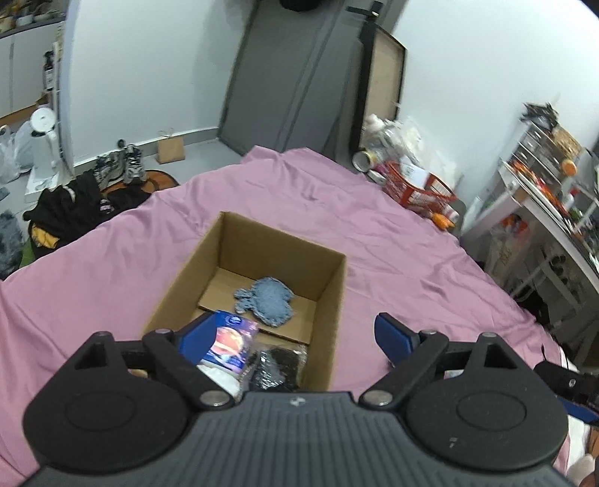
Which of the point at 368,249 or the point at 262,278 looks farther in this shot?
the point at 368,249

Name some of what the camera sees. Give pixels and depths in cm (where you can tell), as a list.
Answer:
- purple printed soft packet (229, 343): 26.0 cm
- dark grey wardrobe (285, 75): 114.9 cm
- open brown cardboard box (330, 300)

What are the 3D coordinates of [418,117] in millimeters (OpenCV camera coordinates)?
(471, -507, 916)

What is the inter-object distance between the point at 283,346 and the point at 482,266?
0.919 m

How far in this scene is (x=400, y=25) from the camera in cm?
75.9

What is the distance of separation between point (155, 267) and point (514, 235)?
998 millimetres

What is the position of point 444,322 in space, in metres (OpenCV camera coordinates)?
(0.229, 0.113, 0.378)

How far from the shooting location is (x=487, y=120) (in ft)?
2.472

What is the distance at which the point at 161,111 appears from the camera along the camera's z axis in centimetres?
113.4

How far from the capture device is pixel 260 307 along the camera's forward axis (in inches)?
12.17

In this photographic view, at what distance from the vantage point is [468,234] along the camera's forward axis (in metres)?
0.707

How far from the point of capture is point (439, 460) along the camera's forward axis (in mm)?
37

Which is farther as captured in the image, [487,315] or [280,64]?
[280,64]

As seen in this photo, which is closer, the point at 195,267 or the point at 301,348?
the point at 195,267

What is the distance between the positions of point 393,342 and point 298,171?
0.464m

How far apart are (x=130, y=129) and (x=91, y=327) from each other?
46.74 inches

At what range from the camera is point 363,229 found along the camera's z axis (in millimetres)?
505

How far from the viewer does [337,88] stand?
1046 mm
